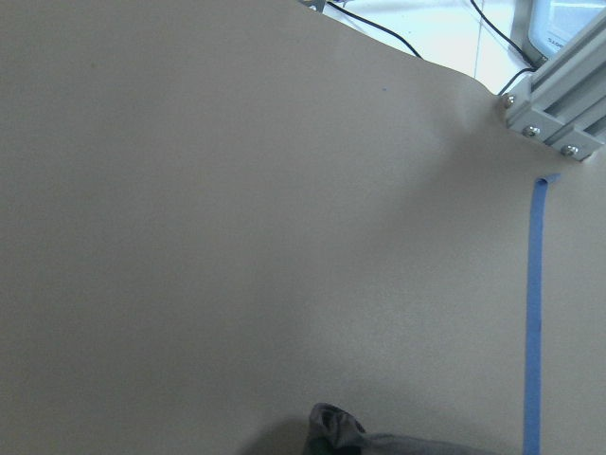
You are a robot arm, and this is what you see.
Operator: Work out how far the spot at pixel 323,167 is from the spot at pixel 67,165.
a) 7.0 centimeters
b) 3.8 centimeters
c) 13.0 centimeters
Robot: c
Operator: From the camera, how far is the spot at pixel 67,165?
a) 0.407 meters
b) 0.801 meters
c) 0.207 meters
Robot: c
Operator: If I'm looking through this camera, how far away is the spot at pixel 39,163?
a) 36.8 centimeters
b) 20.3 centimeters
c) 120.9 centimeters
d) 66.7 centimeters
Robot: b
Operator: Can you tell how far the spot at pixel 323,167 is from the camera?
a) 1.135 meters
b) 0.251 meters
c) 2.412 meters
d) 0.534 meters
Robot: b
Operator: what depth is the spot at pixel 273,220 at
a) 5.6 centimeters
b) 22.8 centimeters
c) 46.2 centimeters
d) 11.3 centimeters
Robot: b
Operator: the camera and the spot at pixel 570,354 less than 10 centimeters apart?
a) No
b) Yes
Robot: a
